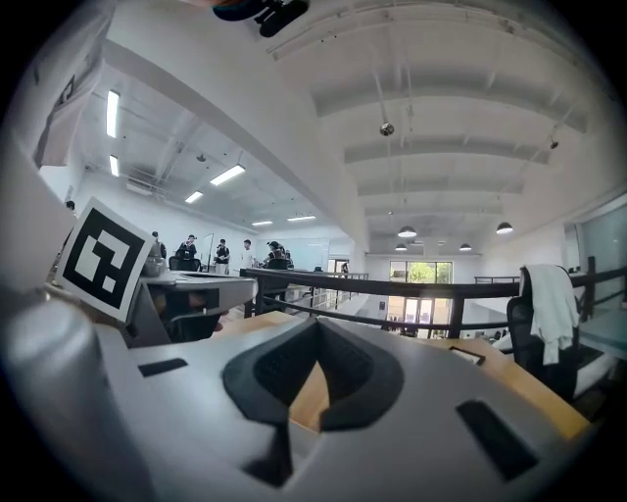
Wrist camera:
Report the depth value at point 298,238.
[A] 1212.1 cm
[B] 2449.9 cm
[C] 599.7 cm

C

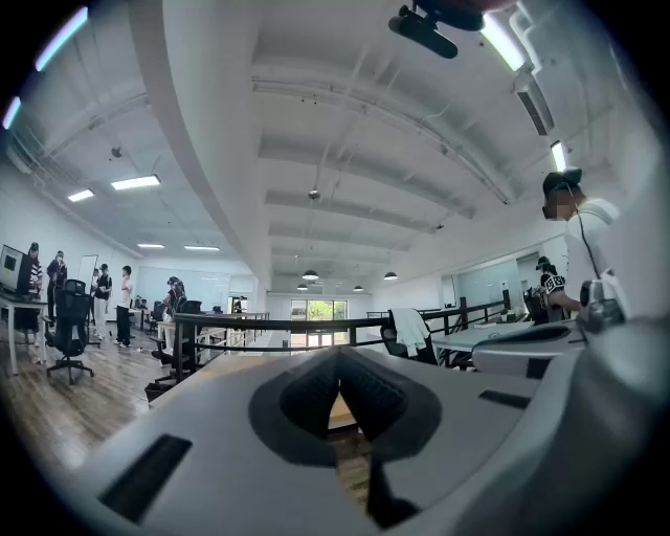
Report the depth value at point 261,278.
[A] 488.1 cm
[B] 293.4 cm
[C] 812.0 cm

A

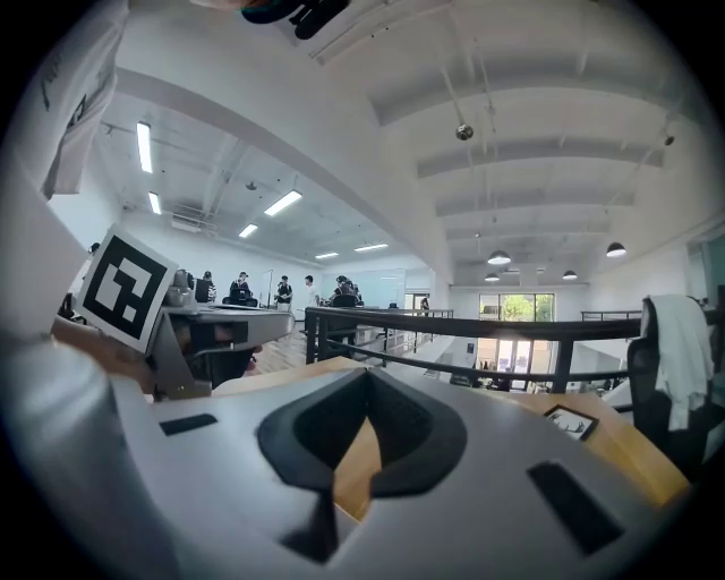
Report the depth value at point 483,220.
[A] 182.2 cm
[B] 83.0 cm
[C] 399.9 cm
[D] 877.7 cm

C

